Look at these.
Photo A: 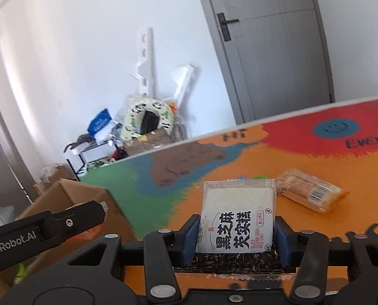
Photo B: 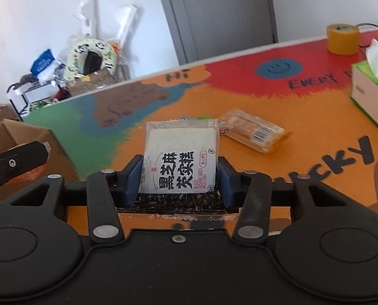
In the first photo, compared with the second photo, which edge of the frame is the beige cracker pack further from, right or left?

left

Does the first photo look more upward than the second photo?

yes

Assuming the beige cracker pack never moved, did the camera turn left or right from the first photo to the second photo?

right

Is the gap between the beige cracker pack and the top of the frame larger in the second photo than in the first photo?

no

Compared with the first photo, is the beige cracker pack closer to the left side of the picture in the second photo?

yes

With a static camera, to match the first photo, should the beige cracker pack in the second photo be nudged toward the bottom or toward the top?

toward the bottom

